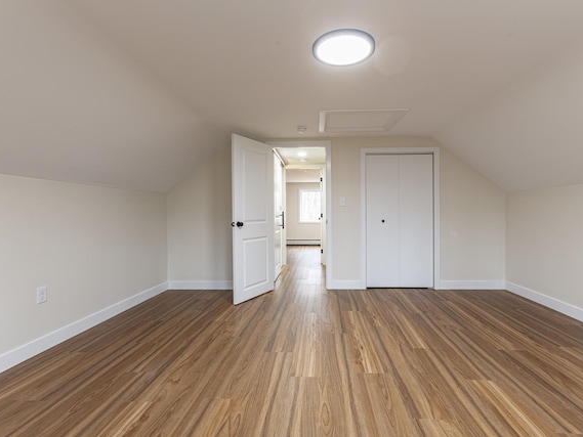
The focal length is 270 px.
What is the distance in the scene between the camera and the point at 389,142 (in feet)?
11.9

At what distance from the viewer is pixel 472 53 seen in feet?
5.55

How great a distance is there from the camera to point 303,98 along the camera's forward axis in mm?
2448

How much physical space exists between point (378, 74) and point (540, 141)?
5.48 feet

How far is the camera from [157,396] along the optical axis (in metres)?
1.62

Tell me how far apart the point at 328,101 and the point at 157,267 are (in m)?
3.00

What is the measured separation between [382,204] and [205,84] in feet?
8.66

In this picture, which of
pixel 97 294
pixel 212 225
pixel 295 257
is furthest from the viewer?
pixel 295 257

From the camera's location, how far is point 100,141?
2286mm

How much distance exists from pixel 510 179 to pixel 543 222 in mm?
604

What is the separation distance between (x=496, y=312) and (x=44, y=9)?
4.12 metres

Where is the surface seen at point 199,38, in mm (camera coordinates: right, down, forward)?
(-552, -1091, 1652)

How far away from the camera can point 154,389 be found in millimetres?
1683

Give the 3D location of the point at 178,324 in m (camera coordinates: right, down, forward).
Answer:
(-1.08, 1.03, 2.64)

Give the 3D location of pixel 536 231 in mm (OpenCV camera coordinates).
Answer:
(2865, 155, 2961)

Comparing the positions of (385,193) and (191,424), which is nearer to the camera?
(191,424)

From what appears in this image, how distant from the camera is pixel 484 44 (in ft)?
5.22

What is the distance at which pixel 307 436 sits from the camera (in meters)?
1.27

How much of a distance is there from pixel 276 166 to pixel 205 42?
2.84m

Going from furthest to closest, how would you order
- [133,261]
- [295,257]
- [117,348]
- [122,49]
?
[295,257] > [133,261] > [117,348] > [122,49]

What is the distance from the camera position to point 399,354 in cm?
197

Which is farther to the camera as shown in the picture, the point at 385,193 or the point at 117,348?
the point at 385,193

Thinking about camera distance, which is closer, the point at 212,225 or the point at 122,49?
the point at 122,49
